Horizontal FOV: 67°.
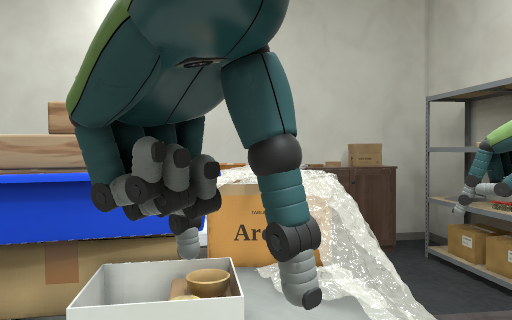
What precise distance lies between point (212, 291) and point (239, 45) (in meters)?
0.438

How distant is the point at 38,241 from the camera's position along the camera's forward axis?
0.560 m

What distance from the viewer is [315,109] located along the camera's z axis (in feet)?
13.042

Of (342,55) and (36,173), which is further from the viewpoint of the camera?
(342,55)

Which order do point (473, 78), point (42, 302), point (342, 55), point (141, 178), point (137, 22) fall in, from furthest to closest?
point (342, 55), point (473, 78), point (42, 302), point (141, 178), point (137, 22)

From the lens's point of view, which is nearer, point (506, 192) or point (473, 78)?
point (506, 192)

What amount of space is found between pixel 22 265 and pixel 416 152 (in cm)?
412.9

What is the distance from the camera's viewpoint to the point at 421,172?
4156 millimetres

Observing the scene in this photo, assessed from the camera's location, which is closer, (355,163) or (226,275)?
(226,275)

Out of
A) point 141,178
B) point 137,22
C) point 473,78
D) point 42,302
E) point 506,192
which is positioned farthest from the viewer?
point 473,78

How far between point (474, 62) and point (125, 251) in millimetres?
3703

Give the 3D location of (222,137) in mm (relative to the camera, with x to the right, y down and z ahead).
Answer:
(-335, -225, 3852)

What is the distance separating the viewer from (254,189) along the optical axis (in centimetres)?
83.0

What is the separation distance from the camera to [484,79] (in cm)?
332.1

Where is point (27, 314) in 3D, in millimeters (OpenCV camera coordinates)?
(-348, 236, 587)

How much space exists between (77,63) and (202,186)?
395.7 cm

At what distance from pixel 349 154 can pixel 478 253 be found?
1418 millimetres

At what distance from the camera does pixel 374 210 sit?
3622 mm

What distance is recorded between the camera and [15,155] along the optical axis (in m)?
0.556

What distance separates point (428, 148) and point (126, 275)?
3.317 meters

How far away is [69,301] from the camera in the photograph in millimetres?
596

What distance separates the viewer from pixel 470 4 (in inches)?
137.02

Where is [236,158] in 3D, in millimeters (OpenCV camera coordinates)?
(-196, -15, 3877)
